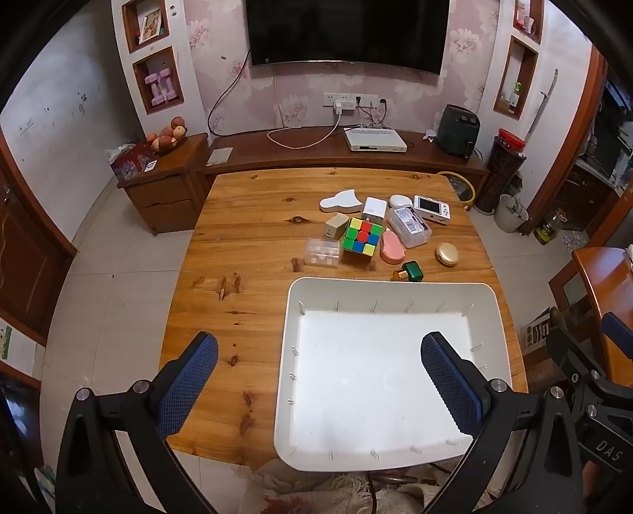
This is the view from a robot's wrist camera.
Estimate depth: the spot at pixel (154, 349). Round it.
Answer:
37 in
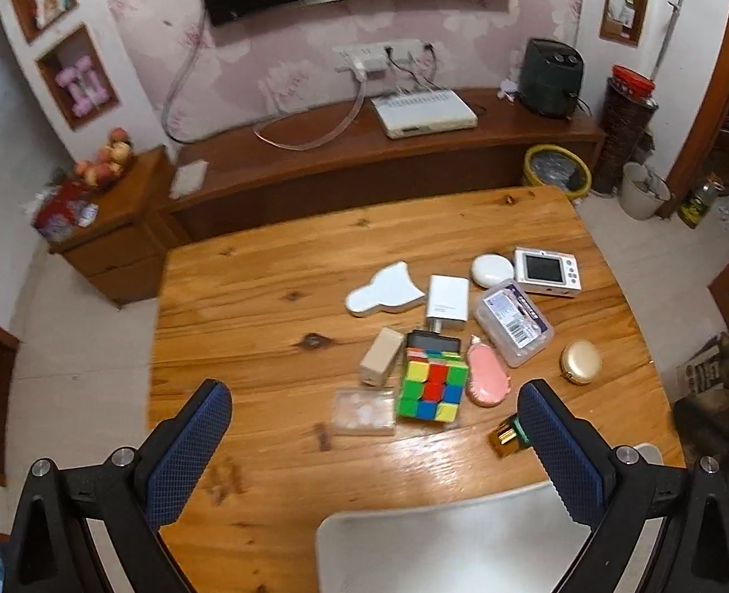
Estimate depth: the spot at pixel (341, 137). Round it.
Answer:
42 in
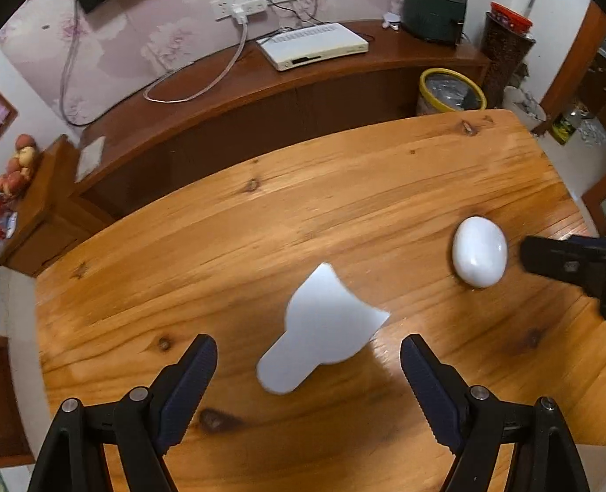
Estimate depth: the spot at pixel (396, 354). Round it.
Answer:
6 in
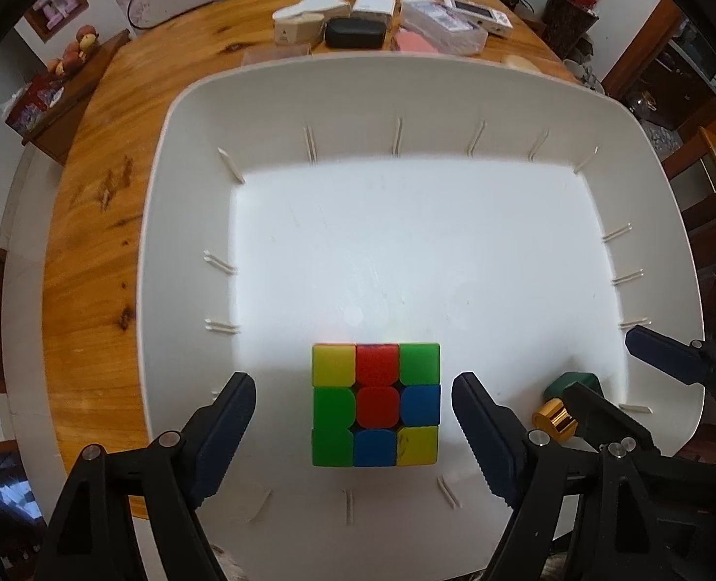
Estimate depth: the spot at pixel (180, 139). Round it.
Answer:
4 in
